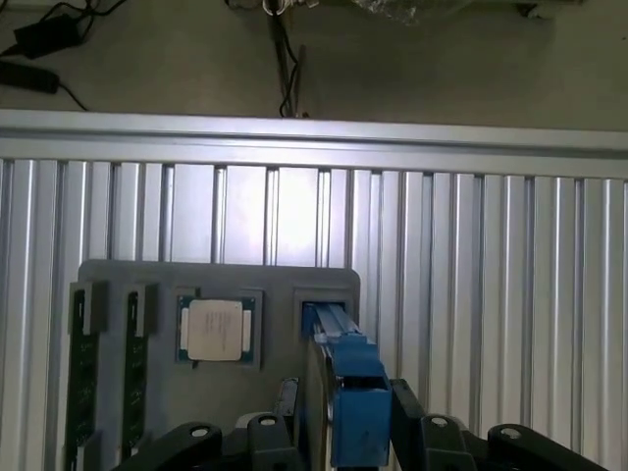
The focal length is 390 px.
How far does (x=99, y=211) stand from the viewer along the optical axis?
289 millimetres

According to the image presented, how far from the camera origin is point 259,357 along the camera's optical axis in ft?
0.879

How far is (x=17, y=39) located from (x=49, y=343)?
1.229 meters

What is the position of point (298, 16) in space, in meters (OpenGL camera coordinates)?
(-0.044, 0.678, -1.160)

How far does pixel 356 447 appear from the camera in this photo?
0.127 m

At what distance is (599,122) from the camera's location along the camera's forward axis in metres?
1.178

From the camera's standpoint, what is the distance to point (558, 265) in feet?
0.981

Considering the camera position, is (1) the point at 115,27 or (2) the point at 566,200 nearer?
(2) the point at 566,200

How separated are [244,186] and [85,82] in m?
1.108

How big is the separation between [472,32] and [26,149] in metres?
1.274

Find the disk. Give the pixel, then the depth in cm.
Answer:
(348, 377), 12.7 cm

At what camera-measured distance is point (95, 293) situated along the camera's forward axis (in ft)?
0.854

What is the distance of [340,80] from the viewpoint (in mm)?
1149

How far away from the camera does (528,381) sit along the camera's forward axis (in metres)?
0.295

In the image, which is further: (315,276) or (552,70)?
(552,70)

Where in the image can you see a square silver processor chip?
(217, 330)

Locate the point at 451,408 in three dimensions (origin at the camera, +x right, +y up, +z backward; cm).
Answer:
(10.5, -12.8, -29.2)

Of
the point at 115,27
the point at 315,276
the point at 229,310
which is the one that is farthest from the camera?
the point at 115,27

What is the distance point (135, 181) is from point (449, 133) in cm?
24.3
